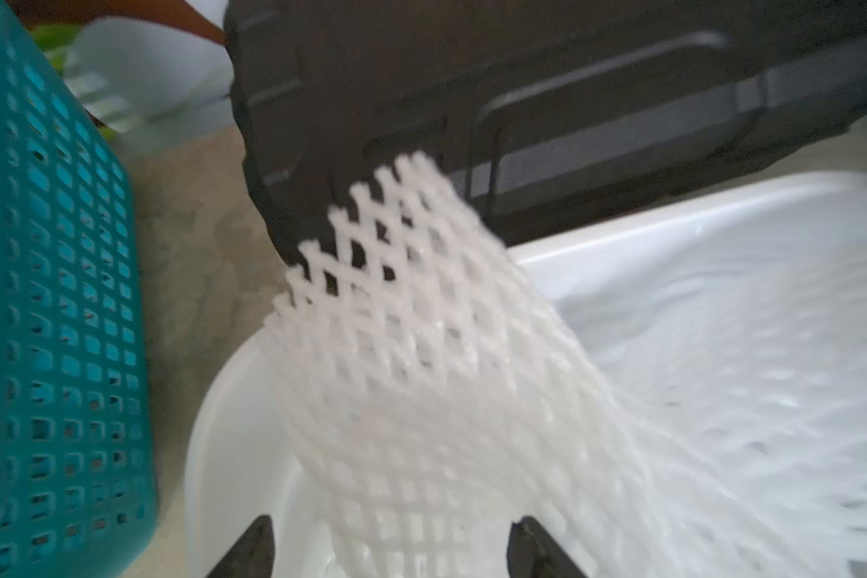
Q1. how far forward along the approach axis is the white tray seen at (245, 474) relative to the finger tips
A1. About 37 millimetres.

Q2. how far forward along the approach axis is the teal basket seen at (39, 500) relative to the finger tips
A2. About 16 millimetres.

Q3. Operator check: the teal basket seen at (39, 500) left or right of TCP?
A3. Left.

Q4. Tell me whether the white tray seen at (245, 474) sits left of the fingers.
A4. Yep.

